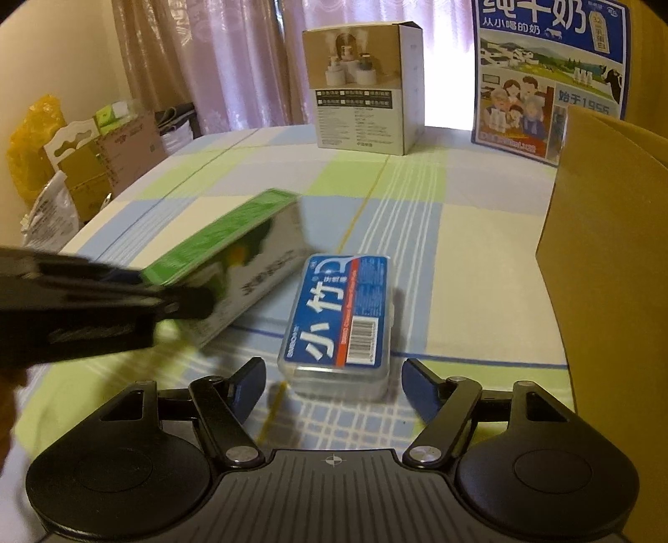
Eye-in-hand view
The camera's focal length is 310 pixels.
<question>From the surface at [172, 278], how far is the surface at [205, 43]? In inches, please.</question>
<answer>61.0 inches</answer>
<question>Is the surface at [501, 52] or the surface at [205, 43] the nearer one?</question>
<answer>the surface at [501, 52]</answer>
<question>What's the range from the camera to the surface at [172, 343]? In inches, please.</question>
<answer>8.0 inches</answer>
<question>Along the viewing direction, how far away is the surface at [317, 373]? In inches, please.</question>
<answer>5.8 inches</answer>
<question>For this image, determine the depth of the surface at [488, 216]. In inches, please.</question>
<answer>10.5 inches</answer>
